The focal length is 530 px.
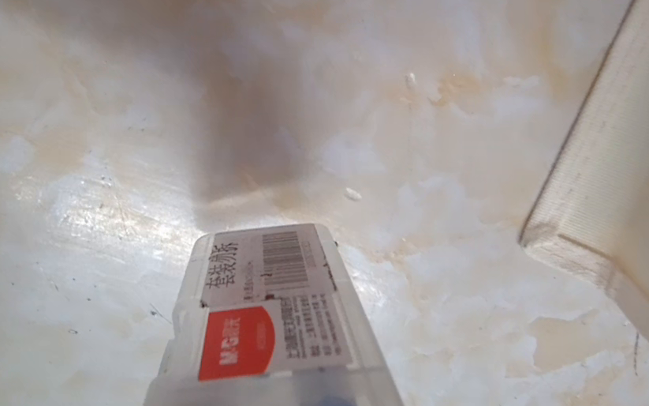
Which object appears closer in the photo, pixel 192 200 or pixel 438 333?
pixel 192 200

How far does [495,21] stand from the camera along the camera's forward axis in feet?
0.549

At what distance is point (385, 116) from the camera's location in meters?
0.170

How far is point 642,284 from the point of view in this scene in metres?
0.185

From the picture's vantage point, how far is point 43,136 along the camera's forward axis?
143 millimetres

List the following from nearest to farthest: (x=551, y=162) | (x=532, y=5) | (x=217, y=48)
(x=217, y=48), (x=532, y=5), (x=551, y=162)

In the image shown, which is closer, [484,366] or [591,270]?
[591,270]

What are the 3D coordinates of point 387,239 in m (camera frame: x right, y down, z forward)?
(0.021, 0.012, 0.191)

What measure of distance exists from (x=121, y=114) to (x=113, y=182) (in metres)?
0.020

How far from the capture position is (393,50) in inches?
6.36

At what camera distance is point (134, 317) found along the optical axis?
17.6cm

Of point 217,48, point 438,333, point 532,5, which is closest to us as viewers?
point 217,48

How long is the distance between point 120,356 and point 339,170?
0.097 metres

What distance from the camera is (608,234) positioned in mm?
200

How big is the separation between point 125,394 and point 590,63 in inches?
7.55

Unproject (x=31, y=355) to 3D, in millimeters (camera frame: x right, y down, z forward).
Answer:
(-99, 48, 171)

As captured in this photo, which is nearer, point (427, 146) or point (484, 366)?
point (427, 146)

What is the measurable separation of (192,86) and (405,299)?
0.109m

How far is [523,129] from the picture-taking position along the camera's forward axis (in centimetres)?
18.7

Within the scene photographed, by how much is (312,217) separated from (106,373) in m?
0.090

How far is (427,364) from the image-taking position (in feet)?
0.728

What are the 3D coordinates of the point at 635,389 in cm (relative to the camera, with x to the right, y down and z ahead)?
(14.0, 7.9, 26.4)

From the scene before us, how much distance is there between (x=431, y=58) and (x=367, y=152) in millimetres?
33
